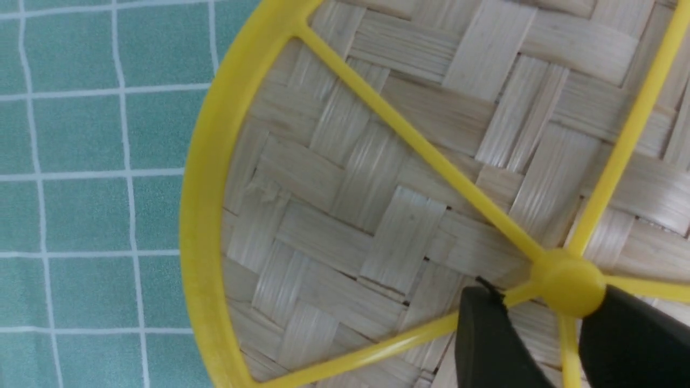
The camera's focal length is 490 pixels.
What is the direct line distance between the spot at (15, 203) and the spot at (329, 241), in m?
0.20 m.
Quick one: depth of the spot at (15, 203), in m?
0.25 m.
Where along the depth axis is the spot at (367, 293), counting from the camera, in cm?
15 cm.
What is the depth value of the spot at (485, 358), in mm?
88 mm.
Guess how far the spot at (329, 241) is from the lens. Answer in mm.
149 mm.
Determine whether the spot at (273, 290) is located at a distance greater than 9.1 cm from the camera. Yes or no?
Yes.
